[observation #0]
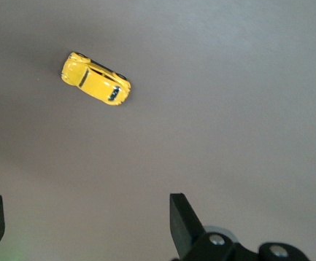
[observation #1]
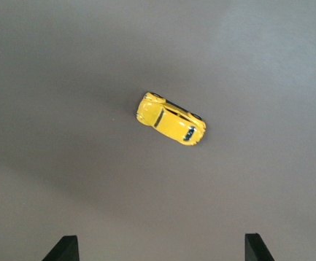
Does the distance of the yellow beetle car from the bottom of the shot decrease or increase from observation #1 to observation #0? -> increase
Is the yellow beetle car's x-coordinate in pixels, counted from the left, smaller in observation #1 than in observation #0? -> no
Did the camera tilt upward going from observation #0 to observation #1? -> yes
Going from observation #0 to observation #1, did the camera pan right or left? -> left
